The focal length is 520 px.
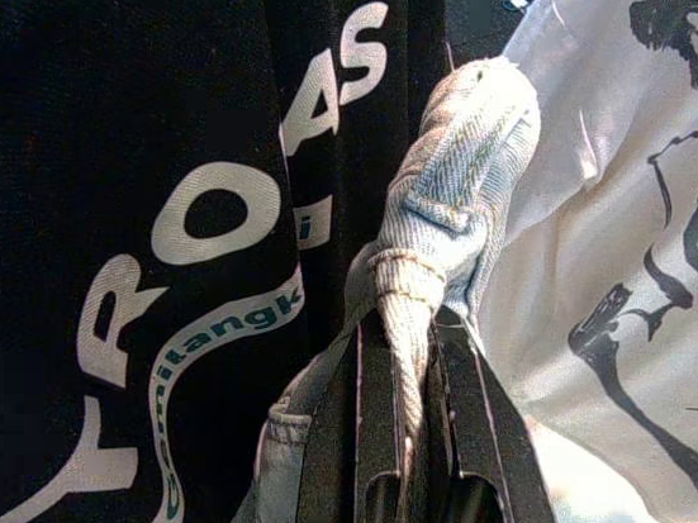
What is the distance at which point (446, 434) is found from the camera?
0.241 feet

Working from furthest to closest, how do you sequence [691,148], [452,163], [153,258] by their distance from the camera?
[691,148] > [153,258] > [452,163]

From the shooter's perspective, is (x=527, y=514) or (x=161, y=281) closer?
(x=527, y=514)

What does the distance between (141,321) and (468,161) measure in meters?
0.126

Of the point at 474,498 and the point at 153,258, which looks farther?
the point at 153,258

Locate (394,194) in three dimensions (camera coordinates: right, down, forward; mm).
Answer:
(9, -13, 98)

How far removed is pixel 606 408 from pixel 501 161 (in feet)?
1.580

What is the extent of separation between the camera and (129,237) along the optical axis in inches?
5.16

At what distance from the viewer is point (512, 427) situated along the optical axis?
0.073m

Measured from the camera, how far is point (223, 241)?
0.511 ft

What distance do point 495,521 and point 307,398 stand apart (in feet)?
0.144

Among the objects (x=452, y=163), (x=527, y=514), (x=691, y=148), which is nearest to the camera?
(x=527, y=514)

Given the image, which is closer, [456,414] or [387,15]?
[456,414]

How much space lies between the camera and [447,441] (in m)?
0.073

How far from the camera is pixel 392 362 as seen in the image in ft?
0.265

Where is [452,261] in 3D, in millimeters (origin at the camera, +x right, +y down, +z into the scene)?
(19, 0, 94)

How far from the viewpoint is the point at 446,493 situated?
0.070 metres

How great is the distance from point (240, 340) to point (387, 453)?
4.72 inches

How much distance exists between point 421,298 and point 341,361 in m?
0.017

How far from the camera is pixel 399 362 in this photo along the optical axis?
8.1 centimetres

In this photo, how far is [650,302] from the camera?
40.9cm

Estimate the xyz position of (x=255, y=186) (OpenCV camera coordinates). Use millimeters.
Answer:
(-26, -21, 146)

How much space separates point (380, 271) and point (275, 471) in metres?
0.044
